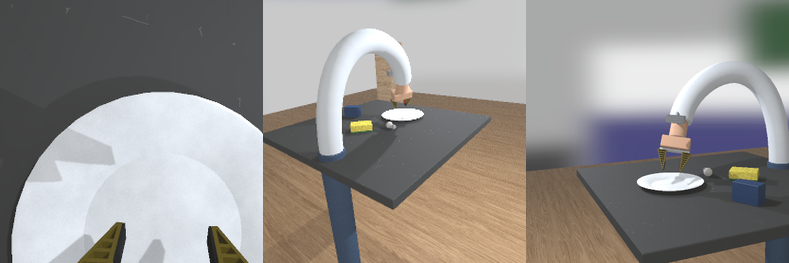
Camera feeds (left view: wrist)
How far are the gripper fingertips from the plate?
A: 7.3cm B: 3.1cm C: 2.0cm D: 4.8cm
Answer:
D
